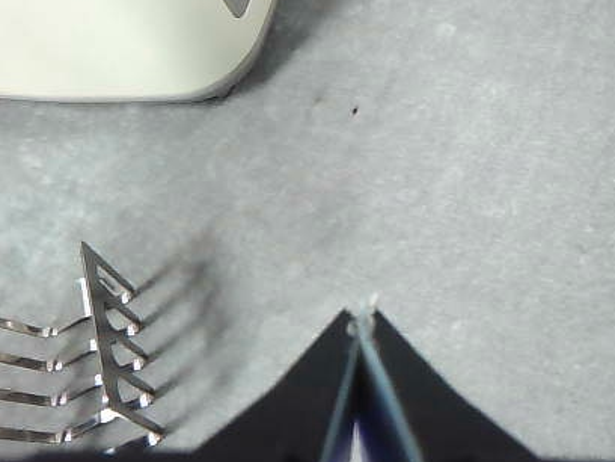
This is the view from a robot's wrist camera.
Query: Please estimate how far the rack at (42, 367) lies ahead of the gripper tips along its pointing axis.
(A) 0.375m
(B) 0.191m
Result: B
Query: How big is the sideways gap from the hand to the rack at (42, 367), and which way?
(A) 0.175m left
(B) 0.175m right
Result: A
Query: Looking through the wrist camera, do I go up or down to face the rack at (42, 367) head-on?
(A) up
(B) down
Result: B
